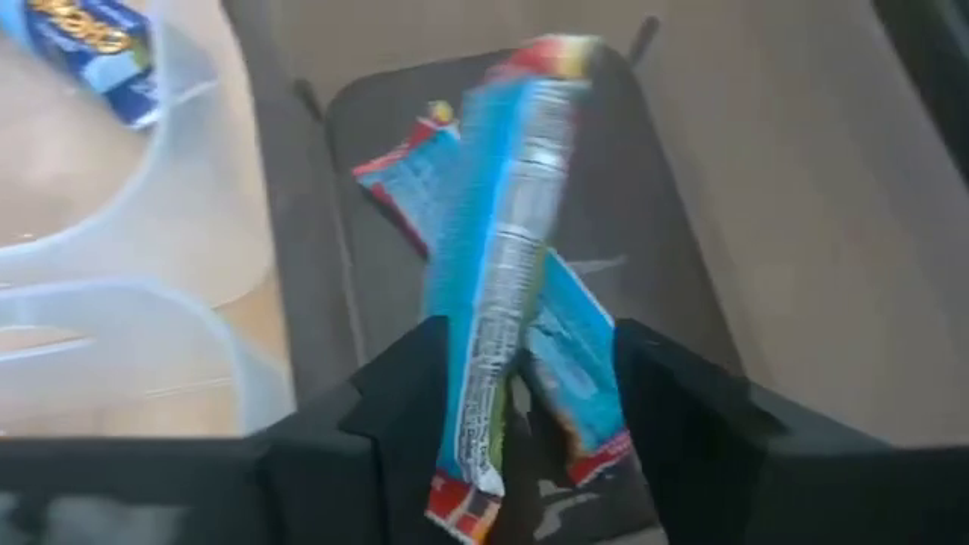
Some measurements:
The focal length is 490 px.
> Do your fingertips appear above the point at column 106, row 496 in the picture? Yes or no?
yes
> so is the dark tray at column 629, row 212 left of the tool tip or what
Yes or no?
no
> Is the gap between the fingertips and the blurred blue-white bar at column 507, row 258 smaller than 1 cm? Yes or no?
no
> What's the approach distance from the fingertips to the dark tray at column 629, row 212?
roughly 8.0 cm
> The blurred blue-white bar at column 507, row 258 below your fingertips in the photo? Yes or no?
no
